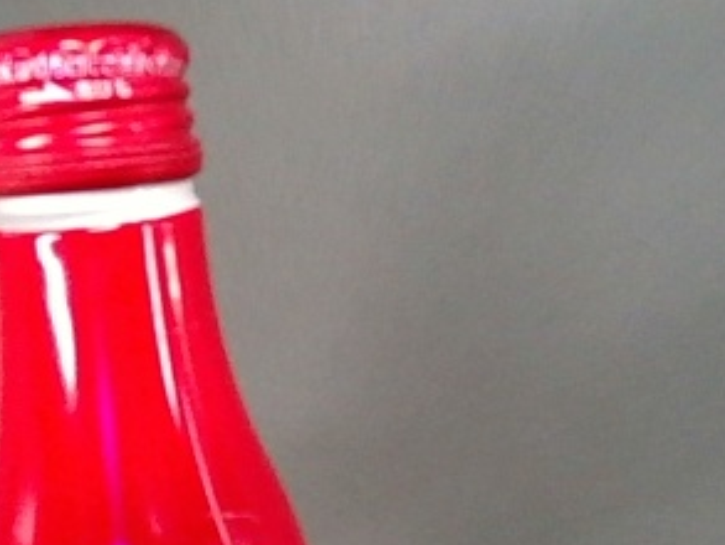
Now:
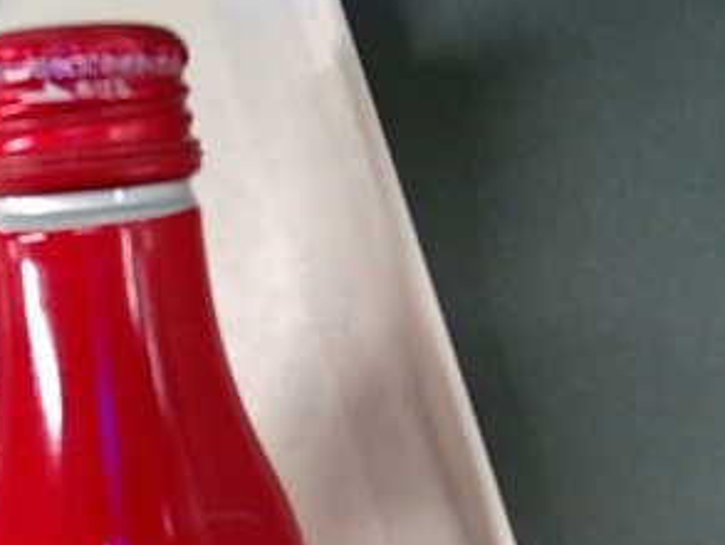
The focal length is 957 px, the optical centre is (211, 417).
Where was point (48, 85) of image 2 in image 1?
moved
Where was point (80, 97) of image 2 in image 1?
moved
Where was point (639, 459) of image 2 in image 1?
out of view
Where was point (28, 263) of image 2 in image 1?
moved
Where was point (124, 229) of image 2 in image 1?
moved
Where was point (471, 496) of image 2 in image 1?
out of view
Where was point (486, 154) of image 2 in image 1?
out of view
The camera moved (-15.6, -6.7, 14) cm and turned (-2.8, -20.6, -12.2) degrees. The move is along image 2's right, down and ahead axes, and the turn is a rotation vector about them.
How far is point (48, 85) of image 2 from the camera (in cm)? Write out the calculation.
In image 1: it moved, so can't triangulate
Depth ≈ 10.0 cm
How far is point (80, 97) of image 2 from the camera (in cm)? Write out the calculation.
In image 1: it moved, so can't triangulate
Depth ≈ 10.1 cm
